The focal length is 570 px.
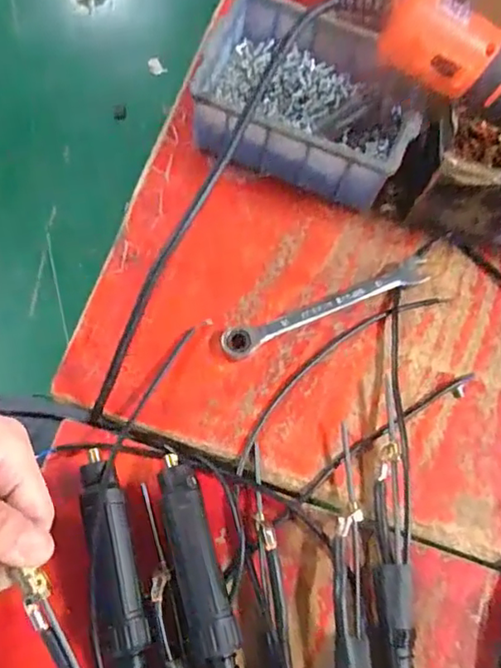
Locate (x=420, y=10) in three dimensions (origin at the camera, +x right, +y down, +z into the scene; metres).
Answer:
(0.092, -0.173, 0.388)

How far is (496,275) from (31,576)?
0.373 m

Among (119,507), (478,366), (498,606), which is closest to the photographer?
(119,507)

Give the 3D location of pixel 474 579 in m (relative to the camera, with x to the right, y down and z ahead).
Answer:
(0.140, 0.158, 0.350)

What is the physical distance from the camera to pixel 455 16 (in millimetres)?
389

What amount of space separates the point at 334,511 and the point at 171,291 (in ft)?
0.613

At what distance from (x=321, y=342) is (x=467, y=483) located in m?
0.133

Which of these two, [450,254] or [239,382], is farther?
[450,254]

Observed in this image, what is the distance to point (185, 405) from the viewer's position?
37.8cm

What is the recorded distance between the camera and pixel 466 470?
1.243ft

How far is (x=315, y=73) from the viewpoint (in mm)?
462

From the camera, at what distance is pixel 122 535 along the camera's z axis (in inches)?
12.28

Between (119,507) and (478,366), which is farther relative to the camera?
(478,366)

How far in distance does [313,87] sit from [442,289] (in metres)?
0.169

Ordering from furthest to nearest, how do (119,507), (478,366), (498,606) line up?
(478,366), (498,606), (119,507)

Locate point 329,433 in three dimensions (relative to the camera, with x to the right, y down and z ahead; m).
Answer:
(0.050, 0.071, 0.380)

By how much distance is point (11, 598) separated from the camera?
321 mm

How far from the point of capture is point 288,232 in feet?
1.444

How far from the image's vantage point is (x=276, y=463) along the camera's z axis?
0.365 metres

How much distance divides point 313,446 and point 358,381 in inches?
2.22

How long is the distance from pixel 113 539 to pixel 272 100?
0.322 m

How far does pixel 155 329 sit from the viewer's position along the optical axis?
39.7 centimetres
